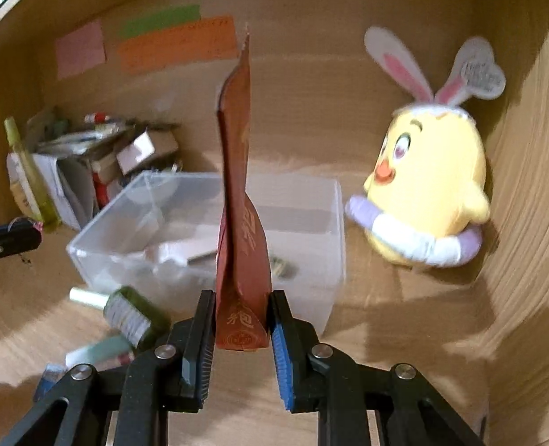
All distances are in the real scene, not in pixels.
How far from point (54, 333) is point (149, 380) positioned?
0.273 meters

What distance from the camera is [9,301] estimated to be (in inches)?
9.27

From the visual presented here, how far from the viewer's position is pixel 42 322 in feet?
0.724

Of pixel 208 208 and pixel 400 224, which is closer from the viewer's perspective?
pixel 400 224

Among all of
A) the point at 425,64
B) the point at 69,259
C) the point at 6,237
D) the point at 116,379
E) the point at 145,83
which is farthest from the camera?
the point at 145,83

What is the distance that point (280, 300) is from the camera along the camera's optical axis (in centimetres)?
10.4

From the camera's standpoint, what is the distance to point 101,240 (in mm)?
262

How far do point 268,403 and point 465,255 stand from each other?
0.210 m

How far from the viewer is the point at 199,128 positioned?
15.72 inches

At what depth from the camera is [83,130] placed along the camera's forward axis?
0.421 metres

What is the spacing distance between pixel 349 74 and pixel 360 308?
278mm

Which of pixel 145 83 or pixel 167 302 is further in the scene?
pixel 145 83

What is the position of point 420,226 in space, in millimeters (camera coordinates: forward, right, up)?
(224, 133, -2)

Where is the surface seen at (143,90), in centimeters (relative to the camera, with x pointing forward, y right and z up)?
(37.4, -20.5, 22.0)

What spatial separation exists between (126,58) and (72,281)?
1.167ft

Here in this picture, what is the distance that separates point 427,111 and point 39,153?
528mm

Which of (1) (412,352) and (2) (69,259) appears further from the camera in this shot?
(2) (69,259)

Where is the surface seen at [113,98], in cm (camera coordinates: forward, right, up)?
(38.8, -27.4, 22.5)

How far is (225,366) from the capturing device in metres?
0.208

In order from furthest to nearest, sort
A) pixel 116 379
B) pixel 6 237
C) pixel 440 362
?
pixel 440 362 → pixel 6 237 → pixel 116 379

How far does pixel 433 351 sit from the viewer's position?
20.6cm

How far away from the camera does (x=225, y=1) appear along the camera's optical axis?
0.900 feet

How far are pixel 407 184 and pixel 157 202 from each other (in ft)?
1.040
